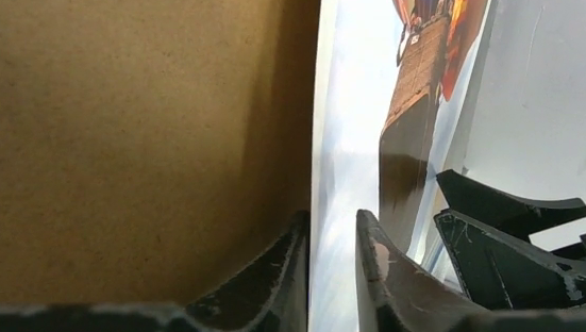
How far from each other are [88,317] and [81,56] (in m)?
0.048

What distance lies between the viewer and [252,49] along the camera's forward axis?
0.354 ft

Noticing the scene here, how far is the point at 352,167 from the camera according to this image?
0.613ft

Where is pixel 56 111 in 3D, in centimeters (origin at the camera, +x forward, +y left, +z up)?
(7.1, 3.5, 0.8)

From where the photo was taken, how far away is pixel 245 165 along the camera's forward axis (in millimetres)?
122

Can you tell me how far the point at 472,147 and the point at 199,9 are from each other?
56.1 centimetres

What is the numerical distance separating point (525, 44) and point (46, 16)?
49.5 centimetres

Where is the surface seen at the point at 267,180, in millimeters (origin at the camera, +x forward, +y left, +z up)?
(136, 7, -4)

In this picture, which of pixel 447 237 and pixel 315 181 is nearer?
pixel 315 181

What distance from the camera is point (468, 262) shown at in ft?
0.929

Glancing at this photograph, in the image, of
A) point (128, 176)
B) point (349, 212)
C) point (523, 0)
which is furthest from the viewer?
point (523, 0)

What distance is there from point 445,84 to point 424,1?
3.86 inches

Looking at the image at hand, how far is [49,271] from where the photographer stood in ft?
0.267

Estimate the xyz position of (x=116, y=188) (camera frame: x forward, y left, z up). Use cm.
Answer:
(8.7, 3.2, -0.4)

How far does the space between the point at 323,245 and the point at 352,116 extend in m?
0.051

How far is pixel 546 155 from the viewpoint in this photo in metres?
0.533

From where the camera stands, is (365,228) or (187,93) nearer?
(187,93)

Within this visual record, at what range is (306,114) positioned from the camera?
0.472 feet

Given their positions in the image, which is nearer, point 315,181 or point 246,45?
point 246,45

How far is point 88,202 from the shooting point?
8.3 cm

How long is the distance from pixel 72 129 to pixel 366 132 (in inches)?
5.30

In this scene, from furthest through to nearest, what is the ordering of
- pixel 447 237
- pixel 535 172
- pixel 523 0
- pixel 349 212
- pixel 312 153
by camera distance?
1. pixel 535 172
2. pixel 523 0
3. pixel 447 237
4. pixel 349 212
5. pixel 312 153

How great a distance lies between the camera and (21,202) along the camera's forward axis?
73mm
